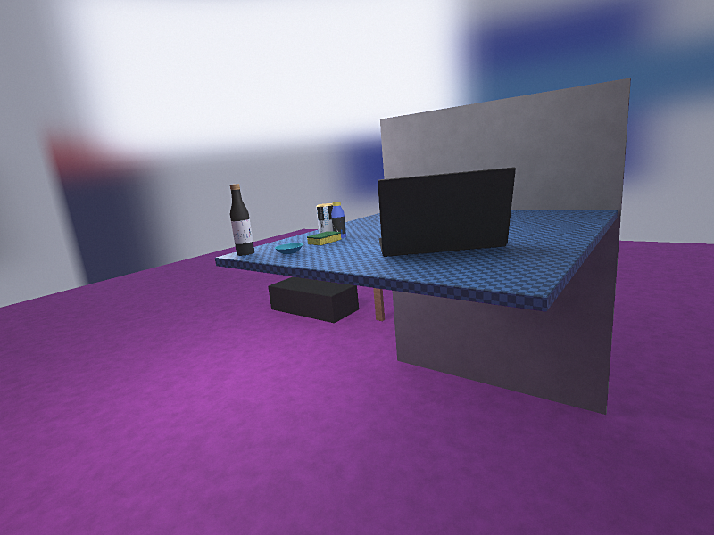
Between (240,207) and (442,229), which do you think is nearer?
(442,229)

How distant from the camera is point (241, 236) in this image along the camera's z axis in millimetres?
1337

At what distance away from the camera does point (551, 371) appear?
1854 millimetres

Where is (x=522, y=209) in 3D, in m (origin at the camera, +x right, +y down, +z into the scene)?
(0.709, -0.247, 1.750)

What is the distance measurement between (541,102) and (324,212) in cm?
96.0

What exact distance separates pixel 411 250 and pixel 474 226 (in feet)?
0.590

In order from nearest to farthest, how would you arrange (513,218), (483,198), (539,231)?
1. (483,198)
2. (539,231)
3. (513,218)

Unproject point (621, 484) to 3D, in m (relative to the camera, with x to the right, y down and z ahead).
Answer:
(0.906, 0.744, 1.398)

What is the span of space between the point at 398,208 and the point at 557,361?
1.228m

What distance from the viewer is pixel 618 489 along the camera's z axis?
54.39 inches

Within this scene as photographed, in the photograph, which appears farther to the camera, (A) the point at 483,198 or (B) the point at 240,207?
(B) the point at 240,207

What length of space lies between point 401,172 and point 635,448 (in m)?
1.523

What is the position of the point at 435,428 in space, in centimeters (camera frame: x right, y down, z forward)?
(33.9, 69.9, 177.3)

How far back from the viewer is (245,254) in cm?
135.3

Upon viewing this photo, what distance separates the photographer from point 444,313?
2.119 m

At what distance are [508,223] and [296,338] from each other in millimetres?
2012

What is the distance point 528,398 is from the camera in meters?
1.924

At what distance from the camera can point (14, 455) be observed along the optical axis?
1.858m

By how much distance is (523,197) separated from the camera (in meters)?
1.735

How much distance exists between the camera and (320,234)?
1.456 metres

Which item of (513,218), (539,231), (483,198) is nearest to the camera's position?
(483,198)

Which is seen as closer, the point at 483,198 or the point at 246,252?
the point at 483,198

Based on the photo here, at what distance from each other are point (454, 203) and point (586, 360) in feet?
3.741
